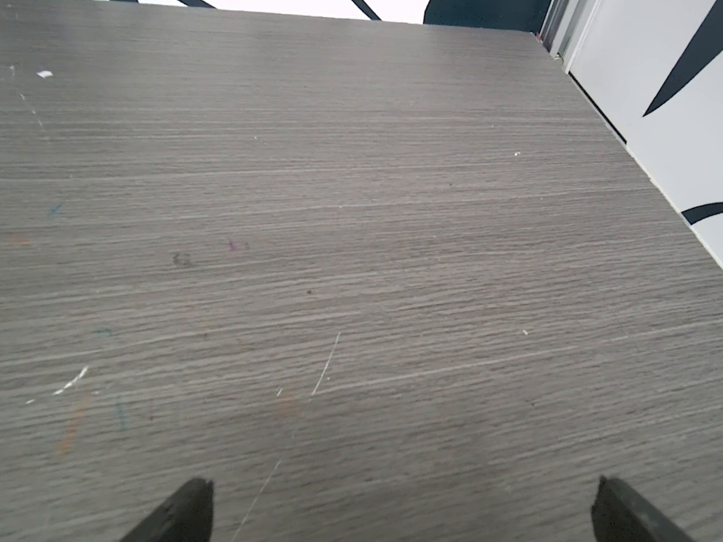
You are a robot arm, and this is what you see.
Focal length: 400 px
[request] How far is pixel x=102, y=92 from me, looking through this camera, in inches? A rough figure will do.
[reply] 11 inches
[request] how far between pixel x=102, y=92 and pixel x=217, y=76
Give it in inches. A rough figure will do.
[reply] 3 inches
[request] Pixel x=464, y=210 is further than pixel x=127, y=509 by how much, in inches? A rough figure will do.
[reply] 4 inches
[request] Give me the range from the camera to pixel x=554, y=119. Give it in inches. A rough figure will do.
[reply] 12 inches
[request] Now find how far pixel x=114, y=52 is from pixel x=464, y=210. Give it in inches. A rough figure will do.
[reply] 11 inches
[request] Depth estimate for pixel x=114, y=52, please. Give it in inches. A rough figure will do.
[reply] 12 inches
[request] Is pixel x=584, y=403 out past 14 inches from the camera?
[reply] No
